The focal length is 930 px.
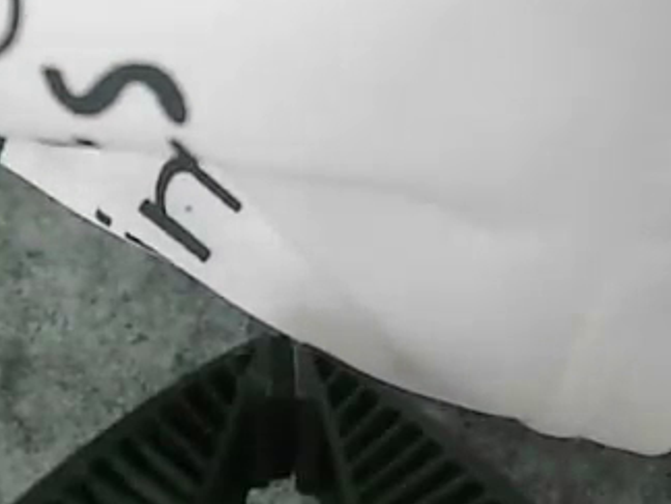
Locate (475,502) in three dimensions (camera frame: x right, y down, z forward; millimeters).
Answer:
(14, 25, 94)

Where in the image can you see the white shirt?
[402,28]

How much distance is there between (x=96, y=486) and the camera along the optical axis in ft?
0.30

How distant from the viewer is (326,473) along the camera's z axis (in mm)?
106

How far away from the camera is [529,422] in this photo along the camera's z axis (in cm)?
13.5

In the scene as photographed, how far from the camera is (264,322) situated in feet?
0.46

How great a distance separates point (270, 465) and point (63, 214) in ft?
0.17

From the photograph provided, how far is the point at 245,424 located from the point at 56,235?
52 mm

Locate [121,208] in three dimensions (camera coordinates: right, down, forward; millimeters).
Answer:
(-32, -7, 140)

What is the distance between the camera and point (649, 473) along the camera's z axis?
135mm

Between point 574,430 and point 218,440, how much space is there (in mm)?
57

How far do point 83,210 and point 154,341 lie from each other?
0.073 feet

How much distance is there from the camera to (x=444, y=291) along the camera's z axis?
127 millimetres

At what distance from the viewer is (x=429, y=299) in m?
0.13

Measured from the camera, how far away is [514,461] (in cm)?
13.6
